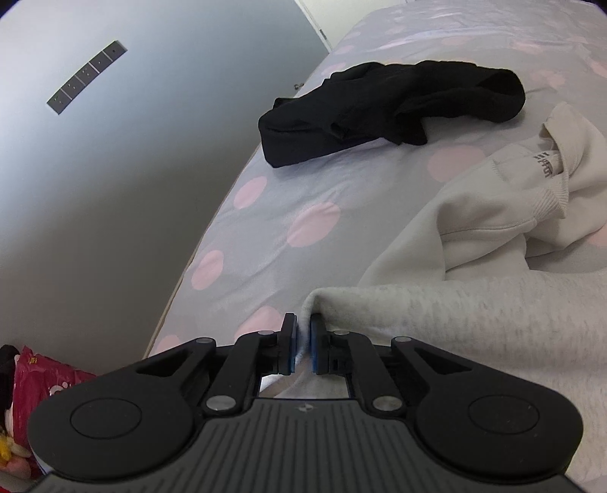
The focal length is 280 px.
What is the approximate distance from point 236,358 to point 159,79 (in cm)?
136.0

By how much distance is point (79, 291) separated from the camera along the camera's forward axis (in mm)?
869

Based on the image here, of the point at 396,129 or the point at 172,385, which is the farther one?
the point at 396,129

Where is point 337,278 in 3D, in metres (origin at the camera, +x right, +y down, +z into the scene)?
(0.031, 0.023, 0.286)

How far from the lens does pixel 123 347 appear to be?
1.040 metres

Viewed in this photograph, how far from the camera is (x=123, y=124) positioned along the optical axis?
35.52 inches

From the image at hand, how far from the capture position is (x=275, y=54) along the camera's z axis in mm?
1441

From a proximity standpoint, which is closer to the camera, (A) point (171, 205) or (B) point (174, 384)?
(B) point (174, 384)

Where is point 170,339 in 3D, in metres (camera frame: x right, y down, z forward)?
(-0.205, 0.127, 0.383)

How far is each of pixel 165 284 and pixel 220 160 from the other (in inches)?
25.80

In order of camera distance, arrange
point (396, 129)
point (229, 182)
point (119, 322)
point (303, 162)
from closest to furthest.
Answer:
point (396, 129) → point (303, 162) → point (119, 322) → point (229, 182)

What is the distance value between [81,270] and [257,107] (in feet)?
3.984

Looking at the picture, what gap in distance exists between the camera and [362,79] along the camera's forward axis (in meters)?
0.313

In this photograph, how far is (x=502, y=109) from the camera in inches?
9.49

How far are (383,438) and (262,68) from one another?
1.771 metres

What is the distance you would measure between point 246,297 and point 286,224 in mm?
108

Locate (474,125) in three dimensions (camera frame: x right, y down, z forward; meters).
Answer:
(0.215, -0.166, 0.289)

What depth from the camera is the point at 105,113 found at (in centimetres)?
82.9

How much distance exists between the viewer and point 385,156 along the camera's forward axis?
0.340 meters

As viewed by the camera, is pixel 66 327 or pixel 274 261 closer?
pixel 274 261

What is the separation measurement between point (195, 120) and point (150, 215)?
49.1 cm

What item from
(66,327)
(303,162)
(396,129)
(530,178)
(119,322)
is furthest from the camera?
(119,322)

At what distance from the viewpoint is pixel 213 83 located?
1178 mm
